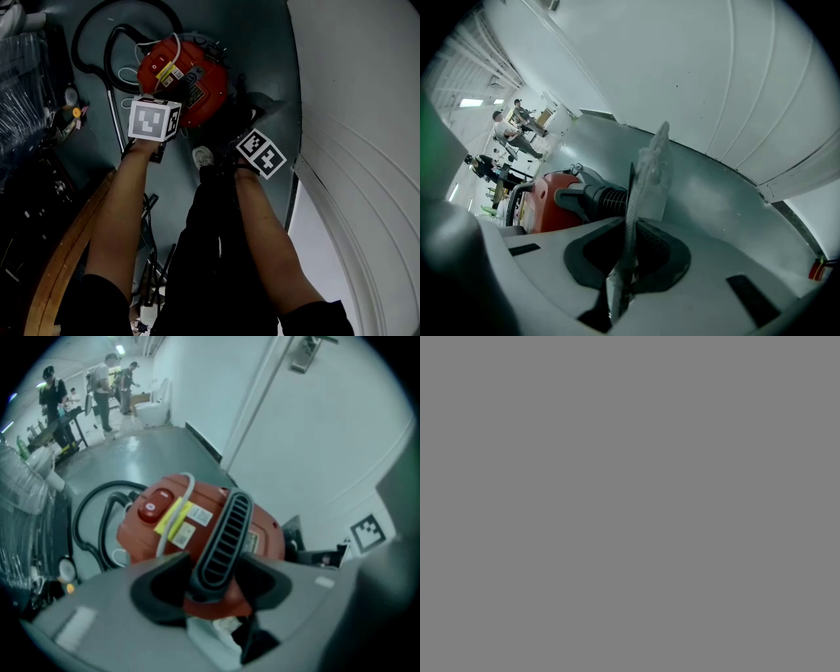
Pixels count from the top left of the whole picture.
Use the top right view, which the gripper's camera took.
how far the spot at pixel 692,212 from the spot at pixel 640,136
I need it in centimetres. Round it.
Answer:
53 centimetres.
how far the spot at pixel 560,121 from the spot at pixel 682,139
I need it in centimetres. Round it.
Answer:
245 centimetres.
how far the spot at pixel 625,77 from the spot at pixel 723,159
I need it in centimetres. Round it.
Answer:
55 centimetres.
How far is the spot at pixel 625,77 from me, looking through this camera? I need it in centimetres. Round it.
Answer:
32 centimetres.
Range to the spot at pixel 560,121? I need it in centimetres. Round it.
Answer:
183 centimetres.
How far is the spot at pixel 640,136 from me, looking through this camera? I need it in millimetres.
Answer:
637 millimetres.
